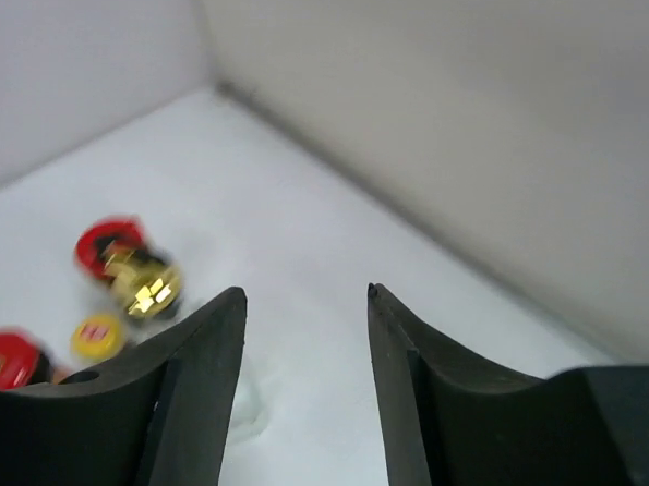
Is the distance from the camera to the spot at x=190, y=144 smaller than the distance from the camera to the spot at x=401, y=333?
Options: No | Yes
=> No
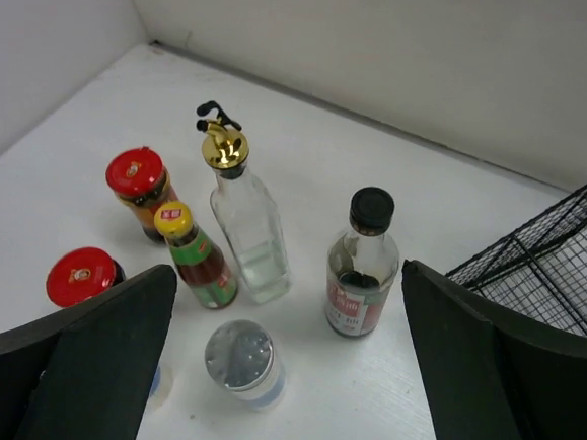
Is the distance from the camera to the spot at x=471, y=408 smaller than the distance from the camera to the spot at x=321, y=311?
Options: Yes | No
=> Yes
